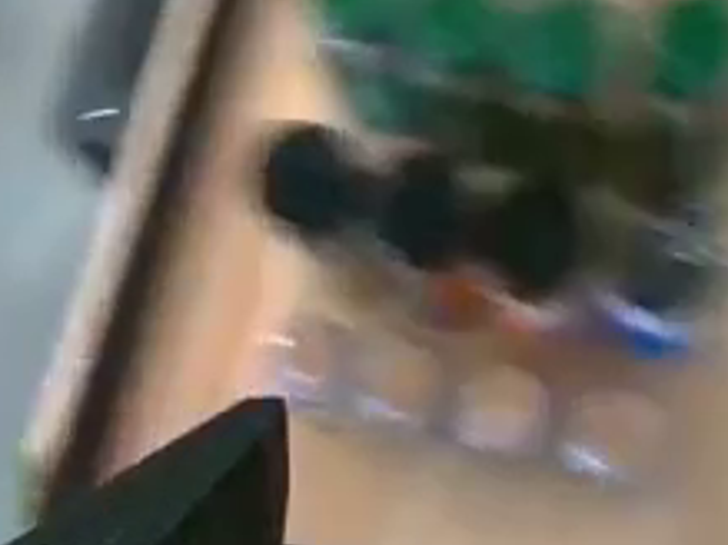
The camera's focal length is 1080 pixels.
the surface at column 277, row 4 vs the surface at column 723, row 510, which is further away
the surface at column 277, row 4
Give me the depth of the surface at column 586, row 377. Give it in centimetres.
47.4 centimeters
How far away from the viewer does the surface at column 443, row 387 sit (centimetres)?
42.5 centimeters
